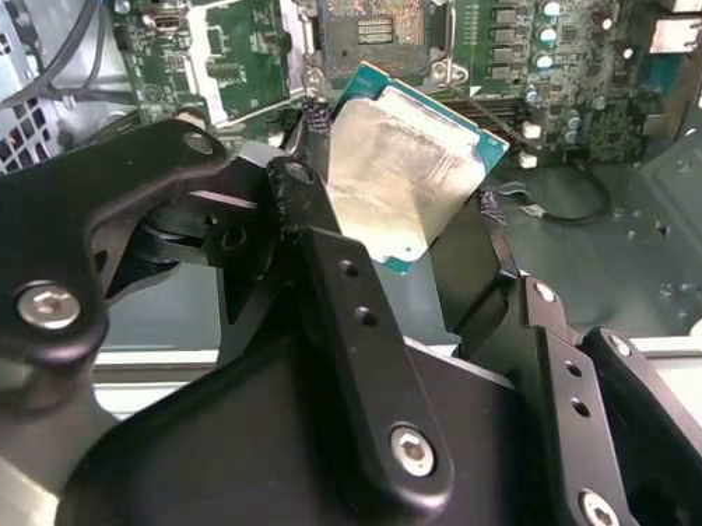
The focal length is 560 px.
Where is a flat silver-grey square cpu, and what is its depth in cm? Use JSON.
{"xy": [409, 172], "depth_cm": 14.5}
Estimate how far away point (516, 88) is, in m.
0.318
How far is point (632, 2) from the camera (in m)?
0.288
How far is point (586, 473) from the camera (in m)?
0.072
